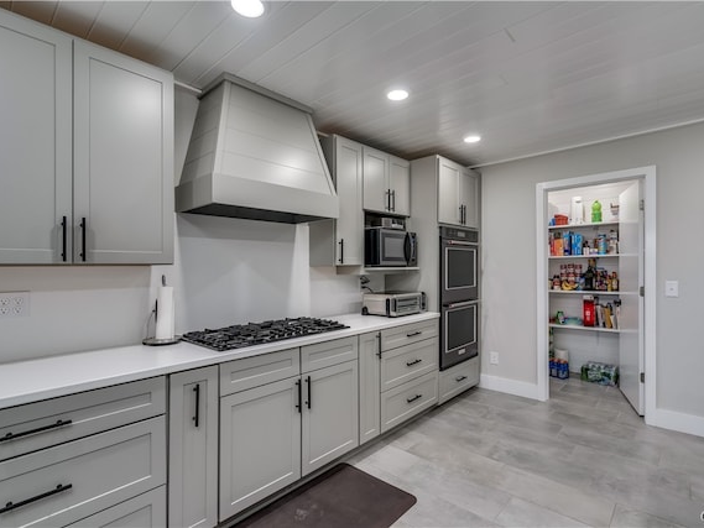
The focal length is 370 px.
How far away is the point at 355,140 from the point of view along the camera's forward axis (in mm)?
3346

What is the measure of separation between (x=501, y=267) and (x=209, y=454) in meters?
3.25

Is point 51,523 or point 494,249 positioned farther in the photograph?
point 494,249

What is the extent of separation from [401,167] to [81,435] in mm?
3029

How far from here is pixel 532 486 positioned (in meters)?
2.29

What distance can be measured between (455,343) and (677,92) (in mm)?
2474

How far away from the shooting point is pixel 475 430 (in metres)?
3.04

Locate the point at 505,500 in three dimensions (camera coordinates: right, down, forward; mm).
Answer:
(886, 1365, 2159)

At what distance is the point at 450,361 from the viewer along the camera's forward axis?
354 cm

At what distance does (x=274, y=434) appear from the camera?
207 cm

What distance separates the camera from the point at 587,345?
4.73m

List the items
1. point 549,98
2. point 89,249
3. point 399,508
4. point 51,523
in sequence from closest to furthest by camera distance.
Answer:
point 51,523, point 89,249, point 399,508, point 549,98

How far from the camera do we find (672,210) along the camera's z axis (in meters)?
3.02

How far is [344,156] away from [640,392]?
10.6 feet

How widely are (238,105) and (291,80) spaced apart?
0.36 meters

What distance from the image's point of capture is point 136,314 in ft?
6.95

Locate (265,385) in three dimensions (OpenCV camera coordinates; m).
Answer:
(-0.47, 0.66, 2.03)

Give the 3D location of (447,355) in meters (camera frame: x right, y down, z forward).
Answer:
(0.89, 0.85, 3.49)

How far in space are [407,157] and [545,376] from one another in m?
2.60

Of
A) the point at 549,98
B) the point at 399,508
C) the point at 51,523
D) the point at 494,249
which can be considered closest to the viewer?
the point at 51,523

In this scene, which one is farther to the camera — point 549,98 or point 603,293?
point 603,293

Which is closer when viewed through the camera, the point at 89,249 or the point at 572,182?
the point at 89,249

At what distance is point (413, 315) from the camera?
324 centimetres
